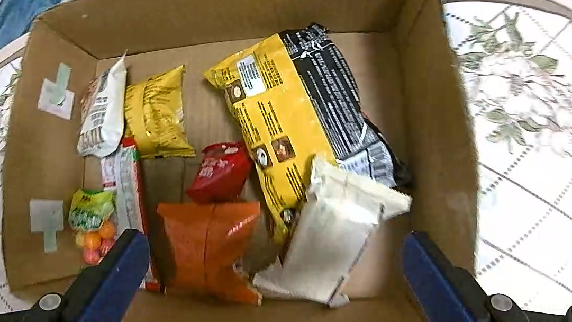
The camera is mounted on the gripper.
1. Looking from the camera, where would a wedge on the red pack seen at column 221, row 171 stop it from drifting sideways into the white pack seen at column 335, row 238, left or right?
right
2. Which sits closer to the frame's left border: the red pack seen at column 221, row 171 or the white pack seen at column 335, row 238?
the red pack
